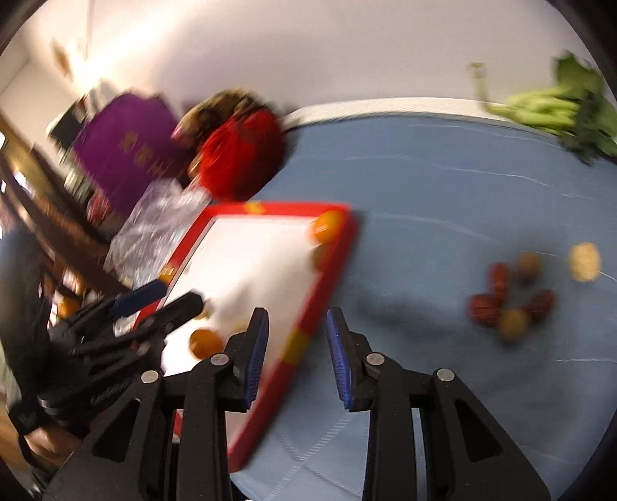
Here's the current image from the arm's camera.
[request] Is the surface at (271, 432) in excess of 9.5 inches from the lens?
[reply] no
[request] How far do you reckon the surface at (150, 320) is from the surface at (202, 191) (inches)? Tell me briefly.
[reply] Just about 12.2 inches.
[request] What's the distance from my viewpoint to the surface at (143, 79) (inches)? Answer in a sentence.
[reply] I'd say 21.0 inches.
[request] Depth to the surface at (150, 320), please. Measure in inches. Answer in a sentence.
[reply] It's about 4.4 inches away.
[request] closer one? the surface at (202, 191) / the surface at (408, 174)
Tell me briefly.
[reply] The surface at (408, 174), it seems.
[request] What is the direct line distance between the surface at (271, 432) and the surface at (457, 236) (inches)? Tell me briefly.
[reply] Around 8.5 inches.
